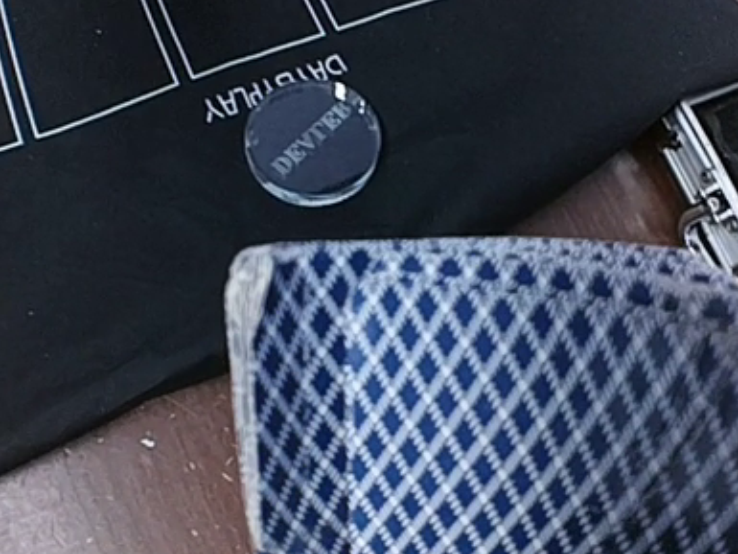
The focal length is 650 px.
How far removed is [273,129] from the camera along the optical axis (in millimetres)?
279

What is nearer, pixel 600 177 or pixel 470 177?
pixel 470 177

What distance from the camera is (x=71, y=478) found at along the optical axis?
23.5 centimetres

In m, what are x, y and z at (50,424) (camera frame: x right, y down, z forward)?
(-0.121, 0.058, 0.225)

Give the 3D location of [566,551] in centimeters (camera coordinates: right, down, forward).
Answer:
(1.8, 2.7, 5.7)

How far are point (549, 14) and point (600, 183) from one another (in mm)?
95

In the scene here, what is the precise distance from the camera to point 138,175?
0.871ft

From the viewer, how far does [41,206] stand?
0.25 meters

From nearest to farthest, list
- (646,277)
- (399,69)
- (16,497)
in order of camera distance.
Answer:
(646,277) → (16,497) → (399,69)

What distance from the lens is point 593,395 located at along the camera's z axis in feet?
0.17

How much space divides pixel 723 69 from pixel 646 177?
7.2cm

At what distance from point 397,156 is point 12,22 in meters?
0.20

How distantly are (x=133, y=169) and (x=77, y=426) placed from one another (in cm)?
10.9

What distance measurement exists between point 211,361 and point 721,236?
0.819 ft

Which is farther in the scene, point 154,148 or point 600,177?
point 600,177

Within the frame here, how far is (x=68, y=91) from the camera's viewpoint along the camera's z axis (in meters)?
0.27

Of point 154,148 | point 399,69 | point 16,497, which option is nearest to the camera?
point 16,497

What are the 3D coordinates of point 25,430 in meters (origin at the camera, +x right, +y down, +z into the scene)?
(-0.131, 0.060, 0.222)

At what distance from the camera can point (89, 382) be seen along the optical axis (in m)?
0.23

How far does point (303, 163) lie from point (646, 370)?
0.780 feet

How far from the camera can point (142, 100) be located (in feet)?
0.90

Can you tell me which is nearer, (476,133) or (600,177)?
(476,133)

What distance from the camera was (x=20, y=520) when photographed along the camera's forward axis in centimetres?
22.6
